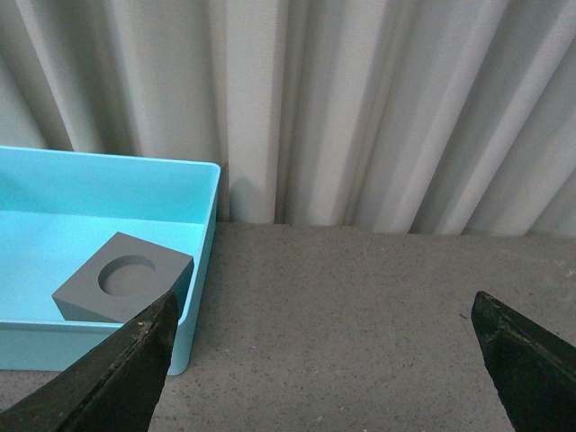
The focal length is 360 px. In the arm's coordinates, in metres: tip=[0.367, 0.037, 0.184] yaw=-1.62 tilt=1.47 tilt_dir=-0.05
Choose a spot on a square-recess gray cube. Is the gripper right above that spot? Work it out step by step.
Square-recess gray cube: at (130, 270)
Spot straight below the gripper: below the image
Gap right in the image ~ -0.153 m
Gap up in the image ~ 0.189 m
Image right, in the arm's axes = (cos(yaw), sin(yaw)) = (cos(-1.62), sin(-1.62)) = (-0.049, -0.999)
Image up, in the arm's axes = (-sin(yaw), cos(yaw)) = (0.999, -0.049)
Move = gap right * image right + gap up * image up = -0.153 * (-0.049, -0.999) + 0.189 * (0.999, -0.049) = (0.196, 0.144) m
Target = tip + move = (0.367, 0.037) + (0.196, 0.144) = (0.563, 0.181) m
Length of the move = sqrt(0.196**2 + 0.144**2) = 0.243 m
Lined up (within 0.02 m)? 0.243 >= 0.02, so no
